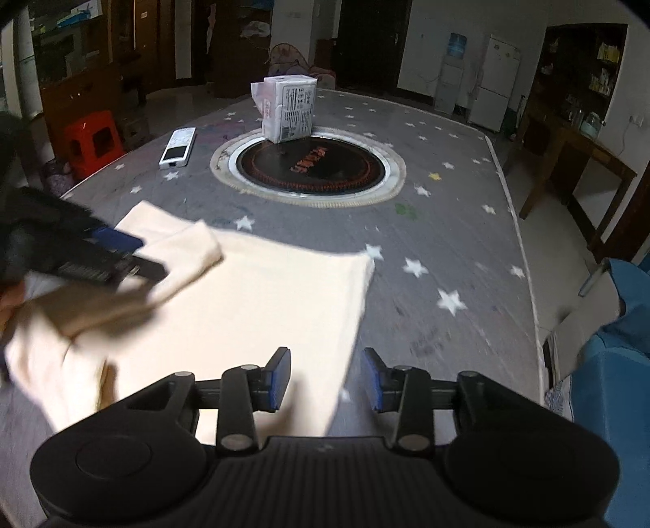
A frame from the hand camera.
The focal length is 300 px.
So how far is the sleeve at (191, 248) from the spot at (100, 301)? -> About 0.100 m apart.
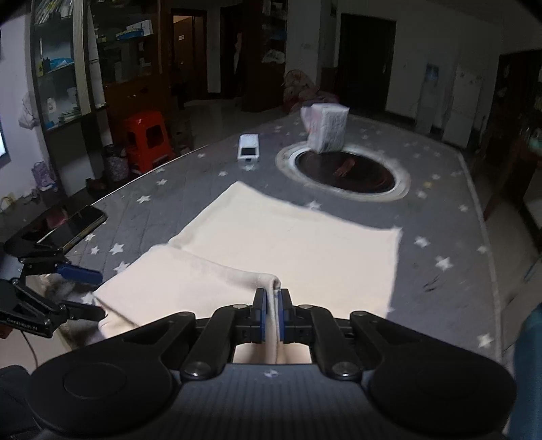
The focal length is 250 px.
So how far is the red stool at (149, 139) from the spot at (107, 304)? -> About 2.022 m apart.
